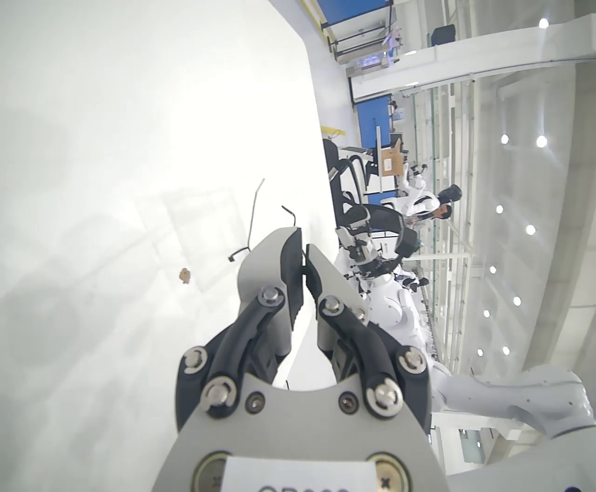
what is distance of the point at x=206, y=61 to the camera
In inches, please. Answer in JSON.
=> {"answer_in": 9.0}
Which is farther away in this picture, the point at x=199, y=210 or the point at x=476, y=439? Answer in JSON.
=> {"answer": "point at x=476, y=439"}
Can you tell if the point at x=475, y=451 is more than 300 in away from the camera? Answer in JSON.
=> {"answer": false}
